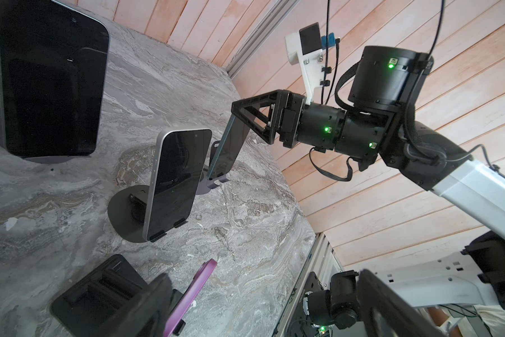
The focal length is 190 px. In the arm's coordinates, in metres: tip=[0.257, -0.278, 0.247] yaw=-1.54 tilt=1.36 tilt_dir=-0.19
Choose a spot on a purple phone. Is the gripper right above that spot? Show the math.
Purple phone: pixel (204, 271)
Going straight down, the gripper lands at: (183, 309)
Gap right in the image ≈ 0.011 m
Gap up in the image ≈ 0.026 m
Image right, in the arm's axes = (cos(yaw), sin(yaw)) = (cos(-1.54), sin(-1.54)) = (0.031, -1.000)
Image up, in the arm's axes = (-sin(yaw), cos(yaw)) = (1.000, 0.031)
Move = gap right · image right + gap up · image up = 0.011 · (0.031, -1.000) + 0.026 · (1.000, 0.031) = (0.026, -0.010) m
Goal = tip + move = (0.257, -0.278) + (0.026, -0.010) = (0.283, -0.288) m
Distance to move = √(0.026² + (-0.010)²) = 0.028 m
Lined up (within 0.02 m)? 0.028 ≥ 0.02, so no
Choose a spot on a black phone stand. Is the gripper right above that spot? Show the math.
Black phone stand: pixel (98, 296)
Going straight down, the gripper lands at: (183, 309)
Gap right in the image ≈ -0.037 m
Gap up in the image ≈ 0.020 m
Image right, in the arm's axes = (cos(yaw), sin(yaw)) = (cos(-1.54), sin(-1.54)) = (0.031, -1.000)
Image up, in the arm's axes = (-sin(yaw), cos(yaw)) = (1.000, 0.031)
Move = gap right · image right + gap up · image up = -0.037 · (0.031, -1.000) + 0.020 · (1.000, 0.031) = (0.019, 0.038) m
Goal = tip + move = (0.257, -0.278) + (0.019, 0.038) = (0.276, -0.240) m
Distance to move = √(0.019² + 0.038²) = 0.042 m
Lined up (within 0.02 m)? 0.042 ≥ 0.02, so no
